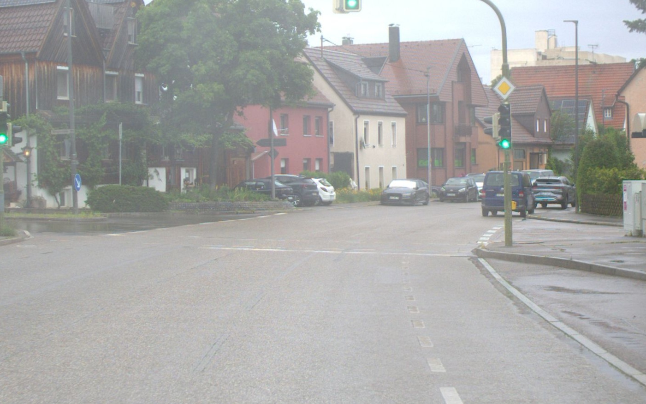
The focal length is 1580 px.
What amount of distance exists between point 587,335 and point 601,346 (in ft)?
3.46

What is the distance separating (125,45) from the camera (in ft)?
224

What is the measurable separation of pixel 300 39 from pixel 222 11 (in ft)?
12.6

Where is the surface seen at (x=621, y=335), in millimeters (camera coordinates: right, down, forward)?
(3071, 1360, 16316)

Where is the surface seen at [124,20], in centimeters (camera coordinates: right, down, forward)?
(-864, -784, 6853)

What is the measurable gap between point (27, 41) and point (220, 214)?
10507 millimetres

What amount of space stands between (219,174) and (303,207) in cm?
879

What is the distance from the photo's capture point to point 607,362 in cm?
1411

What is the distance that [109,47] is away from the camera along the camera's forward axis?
6721 cm

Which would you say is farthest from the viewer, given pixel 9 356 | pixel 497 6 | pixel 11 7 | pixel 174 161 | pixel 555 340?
pixel 174 161

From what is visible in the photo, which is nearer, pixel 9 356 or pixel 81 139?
pixel 9 356

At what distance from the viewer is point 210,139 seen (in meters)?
74.6

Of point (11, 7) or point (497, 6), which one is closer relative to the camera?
point (497, 6)

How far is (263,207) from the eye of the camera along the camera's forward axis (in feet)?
217

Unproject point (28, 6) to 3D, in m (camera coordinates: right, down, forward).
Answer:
(-12.22, -8.06, 65.24)

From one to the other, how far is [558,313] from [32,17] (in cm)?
4845

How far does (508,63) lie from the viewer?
37.7m

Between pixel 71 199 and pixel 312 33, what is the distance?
41.7ft

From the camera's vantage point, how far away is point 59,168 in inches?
2500

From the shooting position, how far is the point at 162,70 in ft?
214

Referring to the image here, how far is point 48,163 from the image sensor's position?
63495 millimetres

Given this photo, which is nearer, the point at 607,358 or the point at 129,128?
the point at 607,358

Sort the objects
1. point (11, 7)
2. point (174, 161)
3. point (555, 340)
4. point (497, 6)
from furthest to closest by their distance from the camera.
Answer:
point (174, 161) > point (11, 7) > point (497, 6) > point (555, 340)
